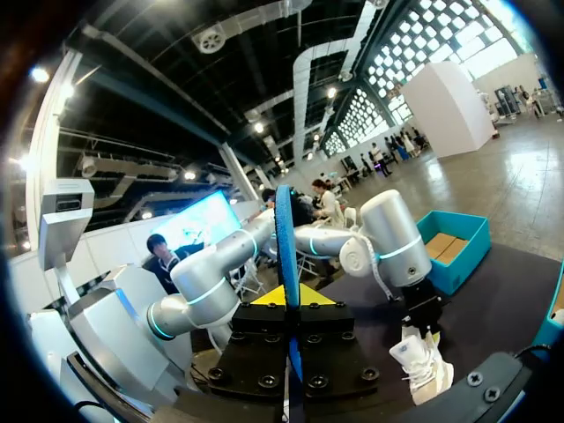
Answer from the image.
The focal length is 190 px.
> How far is pixel (415, 262) away from pixel (366, 264)?
A: 0.2 m
B: 0.1 m
B
> I want to know how far pixel (415, 262) is from the camera.
A: 0.5 m
B: 0.3 m
B
> So how far away from us is pixel (325, 84) in this picture?
A: 1.7 m
B: 5.7 m
C: 3.1 m
D: 10.4 m
B
